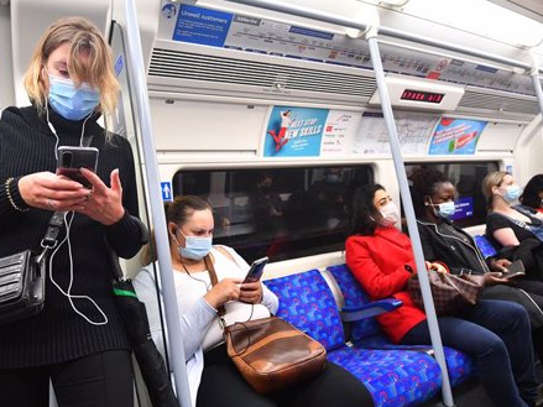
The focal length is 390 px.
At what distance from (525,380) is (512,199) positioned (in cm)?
218

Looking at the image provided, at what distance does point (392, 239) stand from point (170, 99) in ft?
6.17

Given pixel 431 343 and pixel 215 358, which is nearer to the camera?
pixel 215 358

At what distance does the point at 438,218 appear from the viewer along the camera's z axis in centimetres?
335

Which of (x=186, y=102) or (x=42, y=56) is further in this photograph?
(x=186, y=102)

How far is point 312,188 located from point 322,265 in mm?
663

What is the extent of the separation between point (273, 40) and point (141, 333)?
207 cm

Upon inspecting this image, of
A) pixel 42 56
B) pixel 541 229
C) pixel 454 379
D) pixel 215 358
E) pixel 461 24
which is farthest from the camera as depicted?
pixel 541 229

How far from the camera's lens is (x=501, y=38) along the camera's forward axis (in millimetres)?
3867

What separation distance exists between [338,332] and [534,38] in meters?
3.49

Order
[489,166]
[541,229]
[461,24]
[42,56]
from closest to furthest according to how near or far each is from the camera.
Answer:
[42,56] < [461,24] < [541,229] < [489,166]

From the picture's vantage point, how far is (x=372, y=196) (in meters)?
3.02

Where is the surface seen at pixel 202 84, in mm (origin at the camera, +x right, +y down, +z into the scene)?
(-462, -775, 2513)

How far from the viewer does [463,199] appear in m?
5.01

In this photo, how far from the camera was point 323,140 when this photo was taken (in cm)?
337

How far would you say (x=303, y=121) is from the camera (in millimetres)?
3186

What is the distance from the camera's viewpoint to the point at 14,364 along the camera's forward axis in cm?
99

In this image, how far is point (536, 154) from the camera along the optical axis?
5750 millimetres

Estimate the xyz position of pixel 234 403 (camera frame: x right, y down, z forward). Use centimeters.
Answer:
(-15, 79, 149)

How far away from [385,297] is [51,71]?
7.93 ft

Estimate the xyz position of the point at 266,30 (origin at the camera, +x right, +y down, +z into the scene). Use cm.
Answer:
(-4, -110, 249)

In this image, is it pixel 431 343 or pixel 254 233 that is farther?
pixel 254 233

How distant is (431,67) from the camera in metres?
3.67
